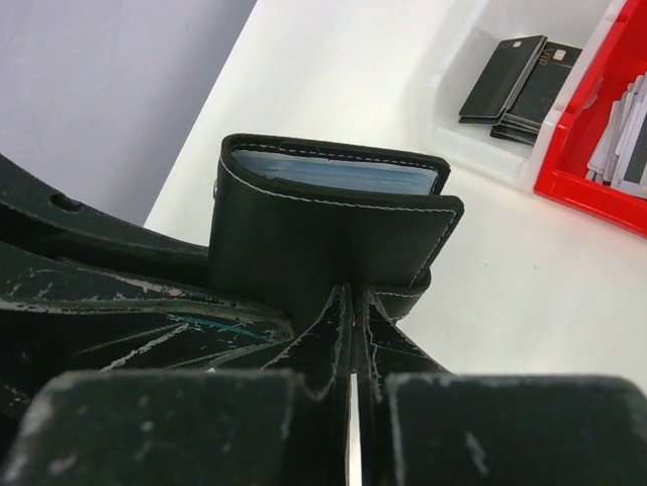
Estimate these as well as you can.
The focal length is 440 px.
Q1. depth of the spot at (14,138)
I need it in inches. Just the number.
A1. 19.3

Q2. Quick one: depth of the spot at (575,297)? I need it in inches. Just the number.
A2. 14.2

Q3. Of the spot at (258,222) and the spot at (630,334), which sits deeper in the scene?
A3. spot at (630,334)

Q4. Is the spot at (14,399) nearer the camera than the spot at (452,278), or is it the reverse?
A4. spot at (14,399)

Q5. Is the spot at (15,342) at less than 2 inches from the camera?
A5. no

